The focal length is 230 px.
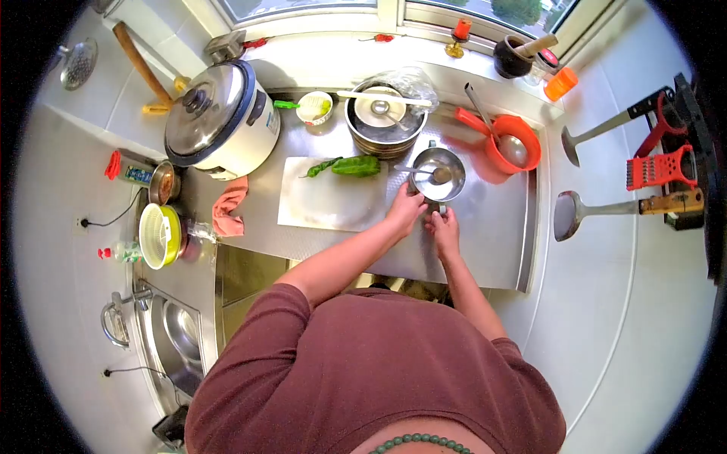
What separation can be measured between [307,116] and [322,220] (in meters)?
0.312

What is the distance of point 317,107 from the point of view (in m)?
0.602

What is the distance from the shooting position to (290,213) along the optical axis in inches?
24.14

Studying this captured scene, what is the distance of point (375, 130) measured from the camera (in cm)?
54.9

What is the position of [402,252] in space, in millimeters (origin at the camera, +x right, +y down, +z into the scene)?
(110, 88, 767)

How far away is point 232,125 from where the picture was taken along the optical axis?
40.5 cm

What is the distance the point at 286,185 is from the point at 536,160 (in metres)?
0.717

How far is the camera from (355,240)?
40.5 cm

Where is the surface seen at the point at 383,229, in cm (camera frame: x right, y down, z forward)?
(2.6, 0.7, 42.8)

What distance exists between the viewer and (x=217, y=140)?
0.411 metres

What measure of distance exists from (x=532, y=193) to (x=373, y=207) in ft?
1.600

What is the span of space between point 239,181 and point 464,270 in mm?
661

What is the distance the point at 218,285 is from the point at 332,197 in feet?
1.684

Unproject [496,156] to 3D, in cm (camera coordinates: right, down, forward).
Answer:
(38.6, -21.4, 61.4)

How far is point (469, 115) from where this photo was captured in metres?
0.523

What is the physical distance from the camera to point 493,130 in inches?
20.75

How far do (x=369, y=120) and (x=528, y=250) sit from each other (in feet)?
1.921

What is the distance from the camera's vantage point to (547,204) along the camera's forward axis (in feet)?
1.715
